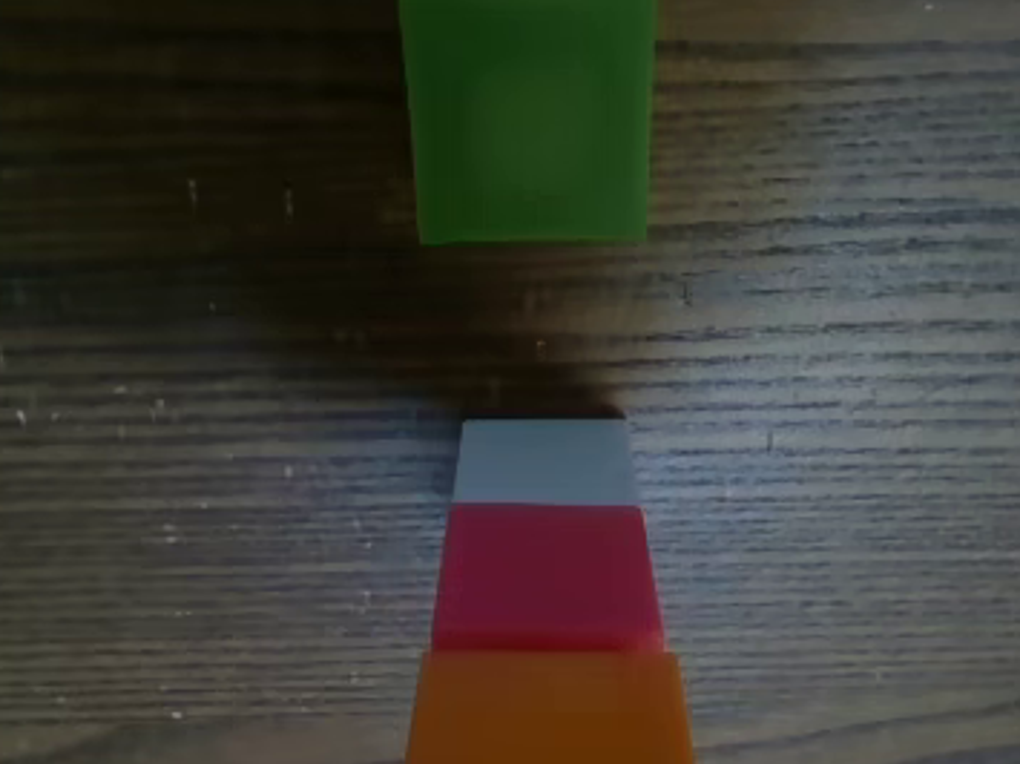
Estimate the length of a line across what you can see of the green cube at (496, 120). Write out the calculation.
Physical size ~ 2.5 cm
Endpoints: (412, 120), (650, 120)
Size in pixels = 650 - 412 = 238 px
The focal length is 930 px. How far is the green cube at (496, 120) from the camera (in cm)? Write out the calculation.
Depth = focal length * physical size / size in pixels = 930 * 2.5 / 238 = 9.8 cm
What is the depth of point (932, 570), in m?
0.162
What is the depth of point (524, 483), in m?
0.127
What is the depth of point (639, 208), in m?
0.103
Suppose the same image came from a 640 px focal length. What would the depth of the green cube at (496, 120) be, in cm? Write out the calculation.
Depth = focal length * physical size / size in pixels = 640 * 2.5 / 238 = 6.7 cm
